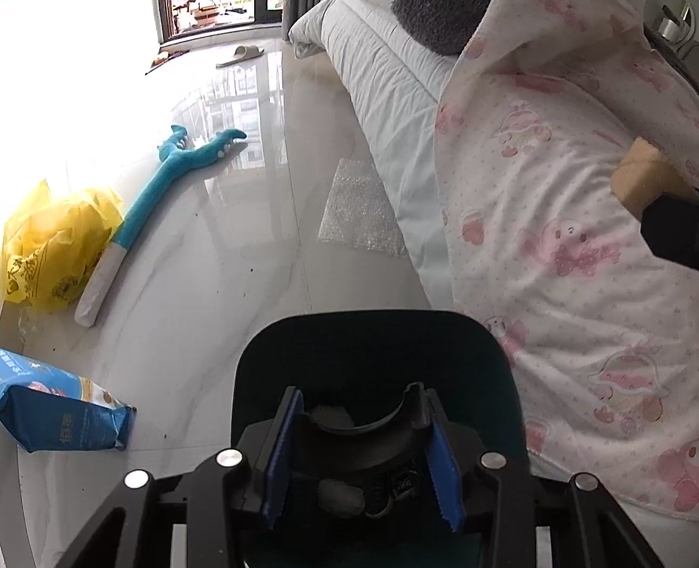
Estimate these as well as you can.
(1) What is the distance between the camera and the point at [449, 198]?
Solution: I'd estimate 12.1 inches.
(2) Let me know whether the point at [224, 203] is farther from the camera than 40 inches.
Solution: No.
(3) distance from camera to the point at [603, 136]?
Solution: The depth is 7.5 inches.
(4) does the camera sit more than 25 inches from the point at [463, 156]
Solution: No.
(5) Can you tell how far the point at [249, 222] is from the camera?
Solution: The depth is 26.5 inches.
(6) How much distance separates the camera from the point at [626, 184]?
Solution: About 2.7 inches.
(7) distance the point at [449, 198] and the point at [463, 156]
Solution: They're about 1.8 inches apart.
(8) What depth would a depth sensor at the camera report for the point at [507, 195]?
Solution: The camera is 9.3 inches from the point at [507, 195].
